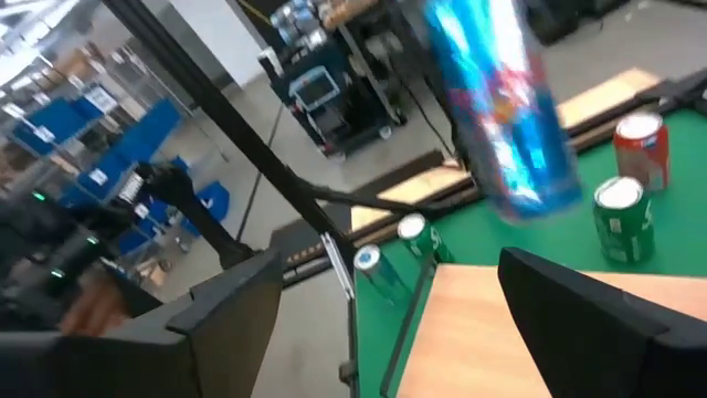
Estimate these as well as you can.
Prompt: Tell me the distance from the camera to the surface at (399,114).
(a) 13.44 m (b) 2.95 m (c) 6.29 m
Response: (b) 2.95 m

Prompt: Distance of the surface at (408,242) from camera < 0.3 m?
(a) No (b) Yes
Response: (a) No

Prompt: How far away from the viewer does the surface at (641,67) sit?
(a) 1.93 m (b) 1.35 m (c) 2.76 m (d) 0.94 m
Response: (a) 1.93 m

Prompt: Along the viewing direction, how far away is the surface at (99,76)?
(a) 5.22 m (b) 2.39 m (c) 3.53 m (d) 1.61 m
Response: (c) 3.53 m

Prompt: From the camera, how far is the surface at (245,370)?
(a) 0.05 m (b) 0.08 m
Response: (b) 0.08 m

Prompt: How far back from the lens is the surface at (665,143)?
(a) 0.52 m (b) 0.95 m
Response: (a) 0.52 m

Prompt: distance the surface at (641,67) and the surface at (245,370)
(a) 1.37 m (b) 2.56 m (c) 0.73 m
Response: (b) 2.56 m

